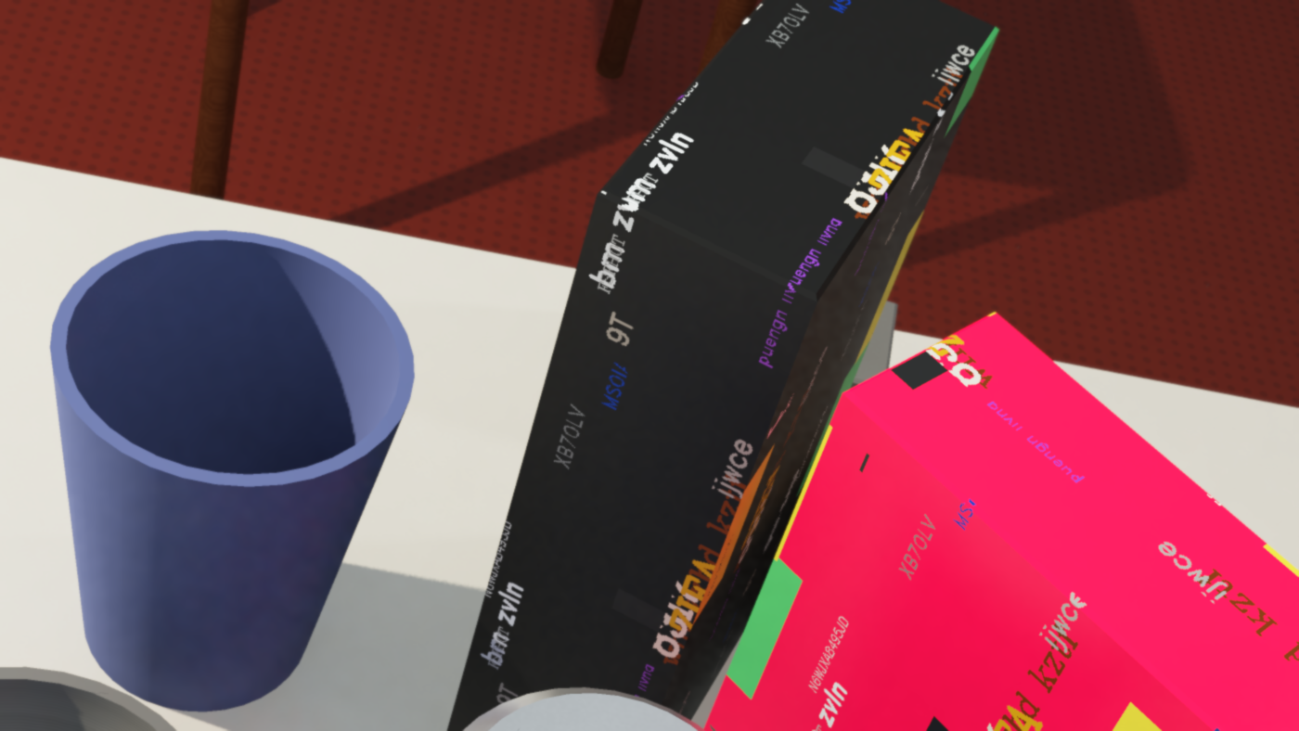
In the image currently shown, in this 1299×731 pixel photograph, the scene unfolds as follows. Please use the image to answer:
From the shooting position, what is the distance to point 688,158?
1.204ft

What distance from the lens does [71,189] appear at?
22.96 inches

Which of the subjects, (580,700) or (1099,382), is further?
(1099,382)

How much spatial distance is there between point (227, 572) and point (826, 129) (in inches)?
5.87

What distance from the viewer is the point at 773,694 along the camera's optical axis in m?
0.38

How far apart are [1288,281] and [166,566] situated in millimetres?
1947

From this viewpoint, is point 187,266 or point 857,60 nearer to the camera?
point 857,60

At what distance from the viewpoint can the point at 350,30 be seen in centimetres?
217.1

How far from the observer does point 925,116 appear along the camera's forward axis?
15.39 inches

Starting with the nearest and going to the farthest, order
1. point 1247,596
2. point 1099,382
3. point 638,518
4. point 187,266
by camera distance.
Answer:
point 1247,596
point 638,518
point 187,266
point 1099,382

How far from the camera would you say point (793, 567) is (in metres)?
0.36

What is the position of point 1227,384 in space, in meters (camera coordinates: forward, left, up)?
(2.094, -0.545, -0.018)

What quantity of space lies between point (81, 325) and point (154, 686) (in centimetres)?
8.2

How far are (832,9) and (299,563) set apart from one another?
0.15 metres

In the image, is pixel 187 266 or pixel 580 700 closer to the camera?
pixel 580 700

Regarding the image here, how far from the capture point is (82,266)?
1.850 feet

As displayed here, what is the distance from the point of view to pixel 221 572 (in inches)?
17.11

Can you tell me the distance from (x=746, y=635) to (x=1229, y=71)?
2.23 meters

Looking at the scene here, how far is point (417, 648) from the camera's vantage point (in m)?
0.50

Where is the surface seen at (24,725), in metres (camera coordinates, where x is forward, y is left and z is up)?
(0.444, 0.125, -0.072)

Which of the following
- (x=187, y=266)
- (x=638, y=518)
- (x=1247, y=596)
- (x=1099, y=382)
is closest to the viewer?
(x=1247, y=596)

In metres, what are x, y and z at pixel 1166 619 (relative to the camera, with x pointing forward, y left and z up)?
(0.317, -0.074, -0.036)

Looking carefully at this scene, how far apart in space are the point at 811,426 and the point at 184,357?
0.447 feet
